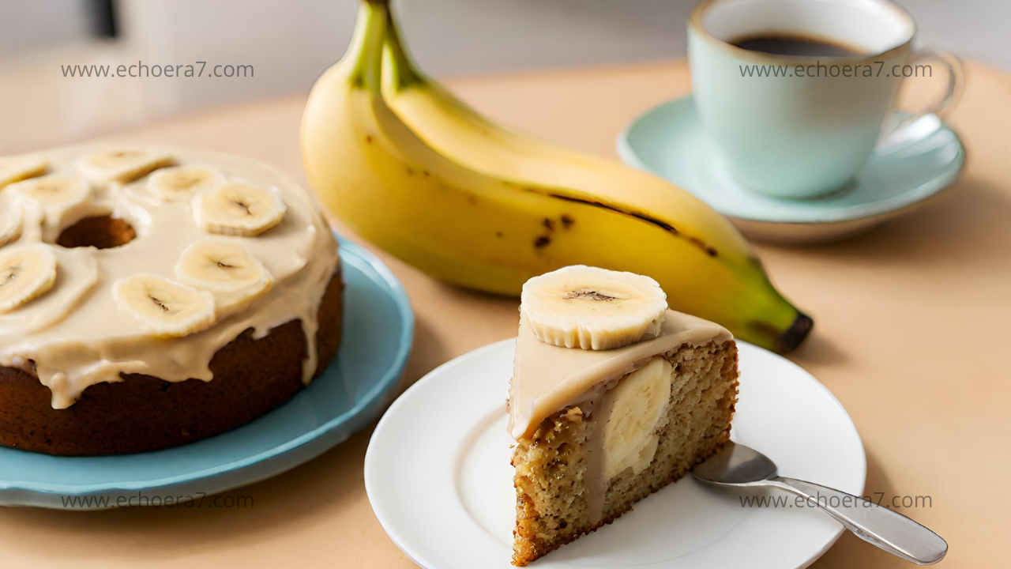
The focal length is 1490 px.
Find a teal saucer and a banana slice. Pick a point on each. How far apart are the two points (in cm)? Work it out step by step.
Teal saucer: pixel (797, 220), depth ≈ 61.7 cm
Banana slice: pixel (592, 307), depth ≈ 47.3 cm
Difference across the image ≈ 9.9 cm
Depth difference = 61.7 - 47.3 = 14.4 cm
Distance = √(difference across the image² + depth difference²) = √(9.9² + 14.4²) = 17.5 cm
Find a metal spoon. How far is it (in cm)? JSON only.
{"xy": [829, 501], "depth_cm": 45.7}
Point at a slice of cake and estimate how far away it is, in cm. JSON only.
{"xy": [607, 401], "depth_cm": 46.3}
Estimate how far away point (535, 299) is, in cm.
48.0
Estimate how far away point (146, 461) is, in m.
0.508
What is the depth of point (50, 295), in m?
0.505
